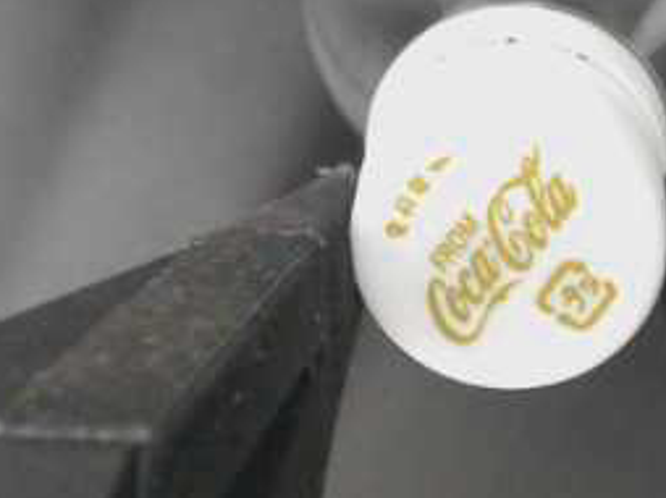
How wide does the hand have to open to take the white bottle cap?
~2.8 cm
